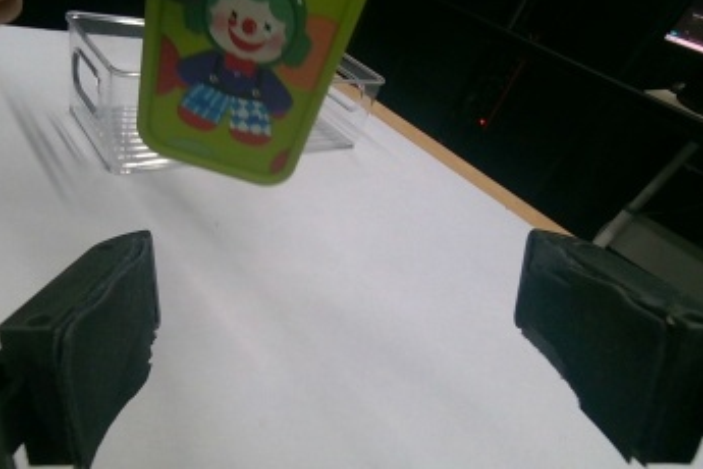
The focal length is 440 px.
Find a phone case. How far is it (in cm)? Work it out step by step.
Location: (243, 45)
Endpoints: (141, 69), (328, 82)
Size in the image = sqrt((328 - 141)^2 + (82 - 69)^2) = 187 px
True size: about 7.5 cm
Depth = focal length * true size / size in the image = 440 * 7.5 / 187 = 17.6 cm
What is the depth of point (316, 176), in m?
0.387
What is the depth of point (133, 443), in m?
0.175
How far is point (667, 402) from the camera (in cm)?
6.2
